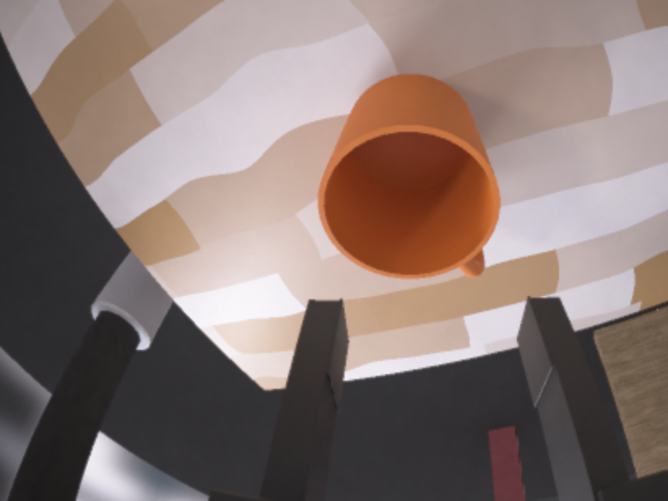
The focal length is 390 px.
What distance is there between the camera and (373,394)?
1864 mm

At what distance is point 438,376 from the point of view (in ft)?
5.52

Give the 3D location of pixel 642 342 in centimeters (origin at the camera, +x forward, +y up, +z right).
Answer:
(117.4, -40.1, 121.9)

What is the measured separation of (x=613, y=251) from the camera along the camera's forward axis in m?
0.27

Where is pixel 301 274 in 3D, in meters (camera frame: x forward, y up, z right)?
(0.345, -0.021, -0.029)

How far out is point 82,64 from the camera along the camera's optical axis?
24.7 cm

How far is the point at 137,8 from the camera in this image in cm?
21.5

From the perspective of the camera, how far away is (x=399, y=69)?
0.22 m

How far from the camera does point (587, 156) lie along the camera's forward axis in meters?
0.23

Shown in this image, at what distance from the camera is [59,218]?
1.47 meters

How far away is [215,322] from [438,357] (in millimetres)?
247

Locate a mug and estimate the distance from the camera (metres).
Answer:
(410, 182), 0.264 metres

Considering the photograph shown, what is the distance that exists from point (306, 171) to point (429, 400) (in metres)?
1.84
